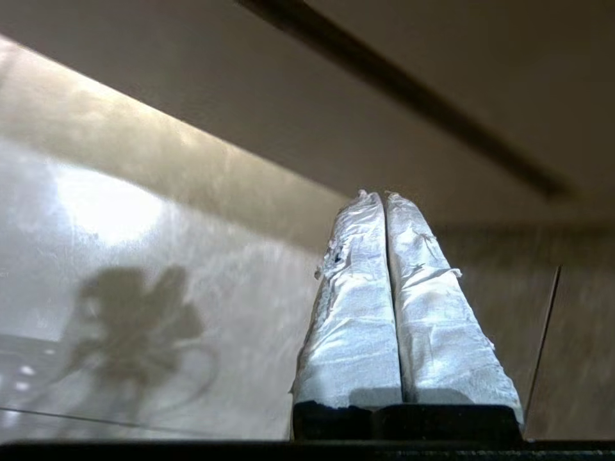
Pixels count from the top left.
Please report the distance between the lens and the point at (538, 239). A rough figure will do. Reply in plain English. The distance from the camera to the point at (538, 239) comes out to 0.44 meters.
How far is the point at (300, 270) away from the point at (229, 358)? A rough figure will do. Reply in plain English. The distance of the point at (300, 270) from the point at (229, 358) is about 0.20 meters.
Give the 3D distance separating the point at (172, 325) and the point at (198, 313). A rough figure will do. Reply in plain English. Taking depth into account, the point at (172, 325) and the point at (198, 313) are 0.04 meters apart.
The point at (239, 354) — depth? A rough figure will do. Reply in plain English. The distance between the lens and the point at (239, 354) is 0.73 meters.
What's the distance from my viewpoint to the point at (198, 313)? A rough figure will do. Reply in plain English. Looking through the camera, the point at (198, 313) is about 0.70 meters away.
